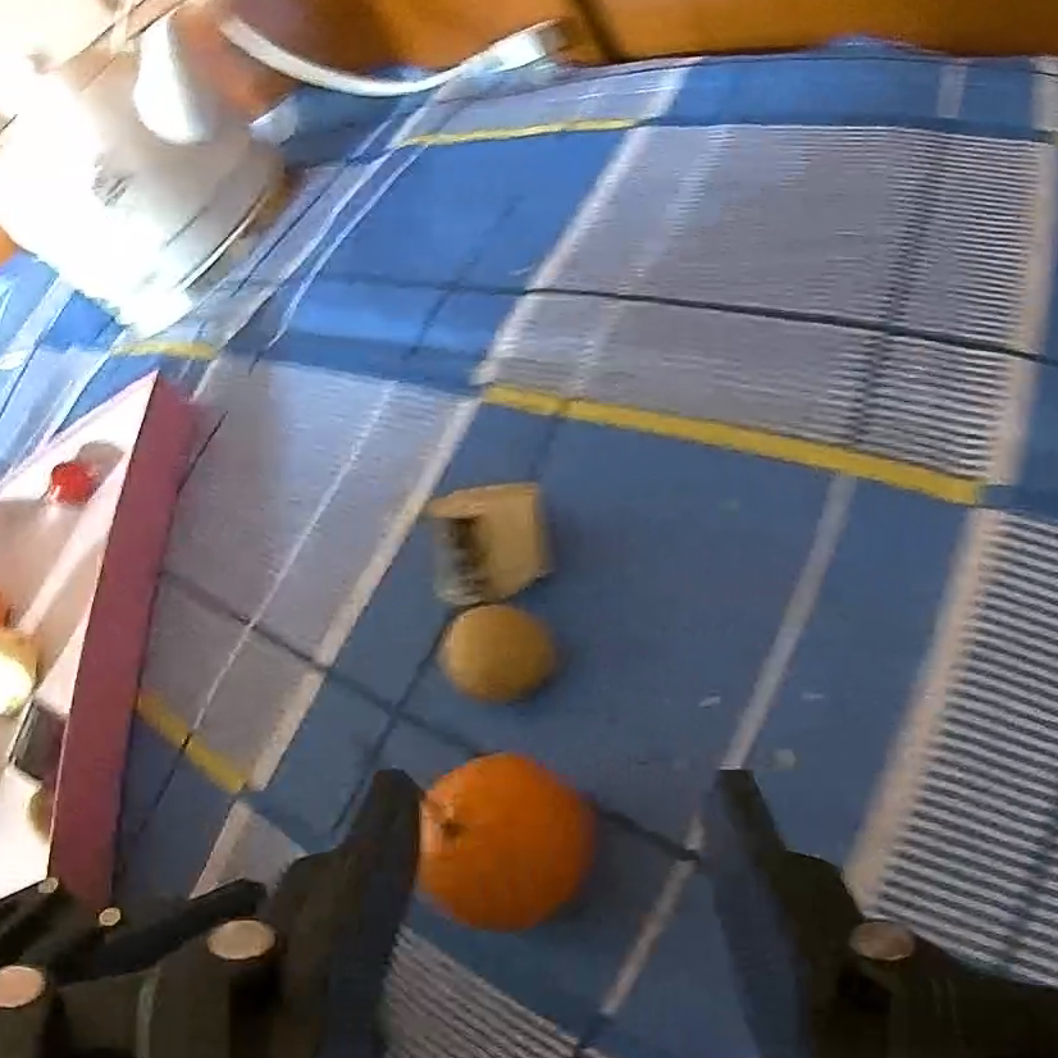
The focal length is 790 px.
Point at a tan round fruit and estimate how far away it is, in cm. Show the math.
Location: (495, 646)
Edges: (439, 653), (555, 653)
Apparent size = 555 − 439 = 116 px
Physical size ≈ 3.1 cm
Depth = focal length × physical size / apparent size = 790 × 3.1 / 116 = 21.1 cm
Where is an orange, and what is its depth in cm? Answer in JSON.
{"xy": [509, 843], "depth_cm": 16.0}
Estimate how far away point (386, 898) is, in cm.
9.0
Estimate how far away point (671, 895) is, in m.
0.17
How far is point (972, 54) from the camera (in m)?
0.27
